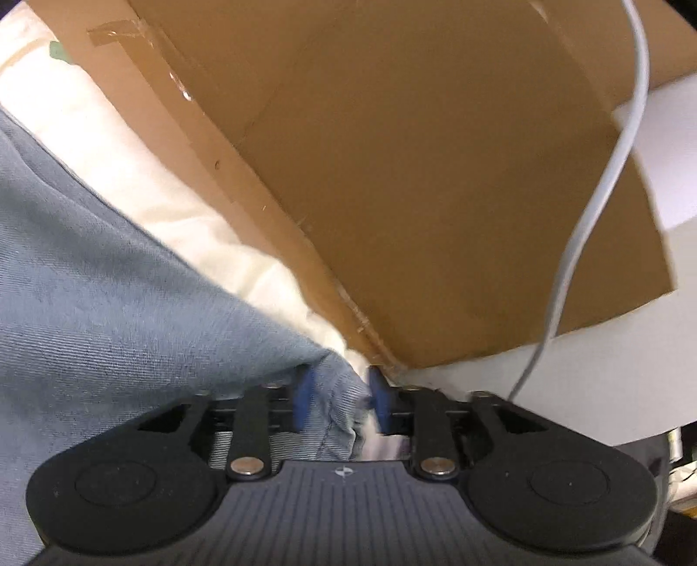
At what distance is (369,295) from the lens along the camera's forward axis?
0.222 metres

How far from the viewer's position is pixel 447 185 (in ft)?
0.500

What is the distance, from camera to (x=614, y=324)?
0.152 meters

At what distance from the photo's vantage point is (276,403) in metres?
0.085

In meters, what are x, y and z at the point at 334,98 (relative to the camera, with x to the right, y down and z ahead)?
(-0.005, -0.106, 0.157)

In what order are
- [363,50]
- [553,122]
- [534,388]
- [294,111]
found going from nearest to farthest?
[553,122] → [363,50] → [294,111] → [534,388]

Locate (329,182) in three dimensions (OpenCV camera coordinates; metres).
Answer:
(-0.009, -0.065, 0.189)

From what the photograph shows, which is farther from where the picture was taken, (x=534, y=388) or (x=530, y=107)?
(x=534, y=388)

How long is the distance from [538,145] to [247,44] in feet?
0.606

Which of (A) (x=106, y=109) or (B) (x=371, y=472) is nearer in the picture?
(B) (x=371, y=472)

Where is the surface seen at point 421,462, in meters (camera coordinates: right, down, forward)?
(0.015, 0.034, 0.056)

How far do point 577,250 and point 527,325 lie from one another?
69 mm

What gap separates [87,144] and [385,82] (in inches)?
6.93

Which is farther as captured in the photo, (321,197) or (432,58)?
(321,197)

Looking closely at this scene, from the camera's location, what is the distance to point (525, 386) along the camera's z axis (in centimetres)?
20.3

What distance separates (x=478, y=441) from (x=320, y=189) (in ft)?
0.554

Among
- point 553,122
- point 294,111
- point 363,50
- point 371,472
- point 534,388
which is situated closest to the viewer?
point 371,472

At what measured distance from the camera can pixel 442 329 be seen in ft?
0.673

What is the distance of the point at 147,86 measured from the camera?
7.28 inches

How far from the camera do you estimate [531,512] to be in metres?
0.038

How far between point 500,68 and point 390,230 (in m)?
0.111

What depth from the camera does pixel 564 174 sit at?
11.6 cm

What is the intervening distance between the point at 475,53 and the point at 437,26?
0.075 ft
